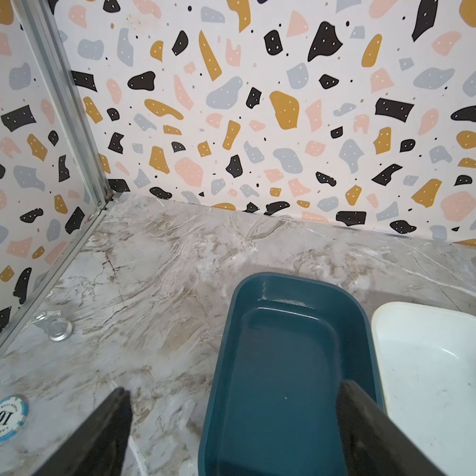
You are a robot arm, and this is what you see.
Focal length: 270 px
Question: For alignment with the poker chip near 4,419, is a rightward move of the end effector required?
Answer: no

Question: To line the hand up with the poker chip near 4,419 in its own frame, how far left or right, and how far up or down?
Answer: left 0.245 m and down 0.199 m

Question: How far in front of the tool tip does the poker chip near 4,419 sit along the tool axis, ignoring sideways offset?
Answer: 0.118 m

